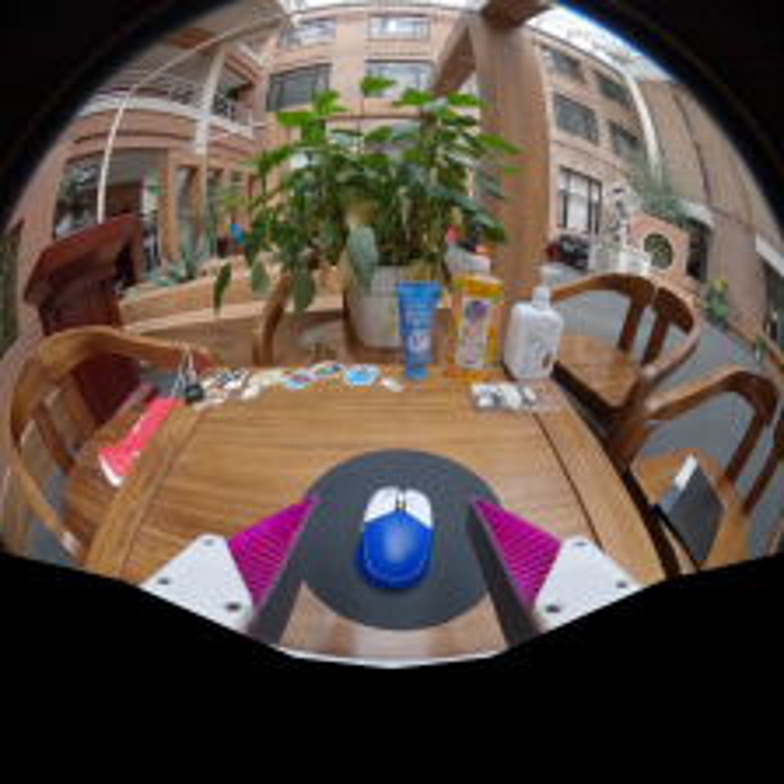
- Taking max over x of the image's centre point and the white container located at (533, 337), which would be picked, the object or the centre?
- The object.
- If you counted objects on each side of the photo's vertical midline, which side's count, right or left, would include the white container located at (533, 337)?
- Right.
